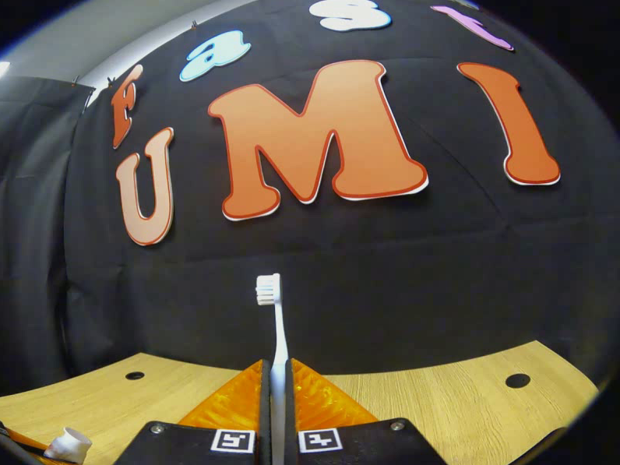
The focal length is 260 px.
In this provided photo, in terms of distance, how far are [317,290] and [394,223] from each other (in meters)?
0.18

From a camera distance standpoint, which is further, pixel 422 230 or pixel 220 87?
pixel 220 87

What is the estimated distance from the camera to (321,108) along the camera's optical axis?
1.213 feet

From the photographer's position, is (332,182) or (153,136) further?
(153,136)

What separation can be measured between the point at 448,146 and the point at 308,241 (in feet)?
0.95

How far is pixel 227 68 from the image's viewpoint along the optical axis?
1.392 ft

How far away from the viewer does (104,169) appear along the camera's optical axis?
57.5cm

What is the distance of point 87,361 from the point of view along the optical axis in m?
0.45

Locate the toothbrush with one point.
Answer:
[280,345]

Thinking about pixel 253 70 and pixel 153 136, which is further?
pixel 153 136

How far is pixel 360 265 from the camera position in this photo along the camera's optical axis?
1.264 ft

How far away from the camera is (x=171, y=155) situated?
46.6 cm

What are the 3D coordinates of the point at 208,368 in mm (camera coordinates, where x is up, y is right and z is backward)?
(-362, -230, -468)

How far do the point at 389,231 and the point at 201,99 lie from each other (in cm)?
48.9

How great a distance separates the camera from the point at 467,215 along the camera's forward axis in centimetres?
33.1

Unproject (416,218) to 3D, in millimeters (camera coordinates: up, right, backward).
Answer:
(27, 162, -354)

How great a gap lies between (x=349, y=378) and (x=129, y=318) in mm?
633

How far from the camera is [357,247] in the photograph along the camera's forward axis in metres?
0.38
